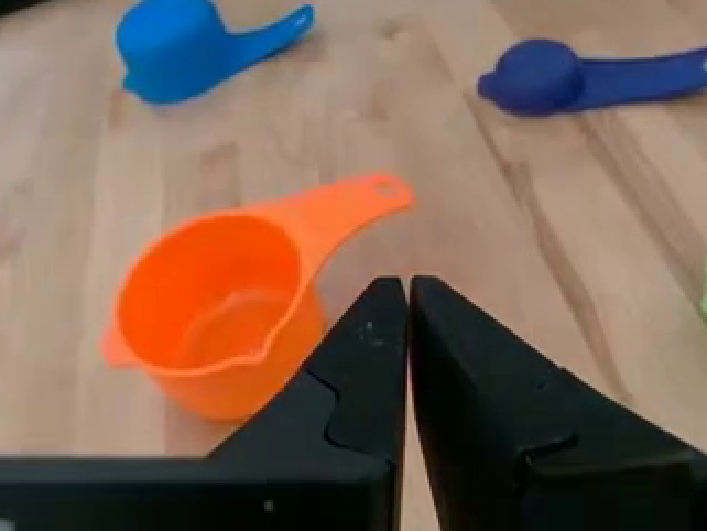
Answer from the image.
(1) If the gripper moved a little to the right in this view, would it get closer to the orange cup?
Solution: No.
(2) Pulling a string tight with the orange cup as the anchor and the handle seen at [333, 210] as the far end, which way does it stretch in the image, left or right?
Solution: Right.
(3) A horizontal line sweeps down the photo from the top edge. Which of the handle or the orange cup does it touch first?
Solution: The handle.
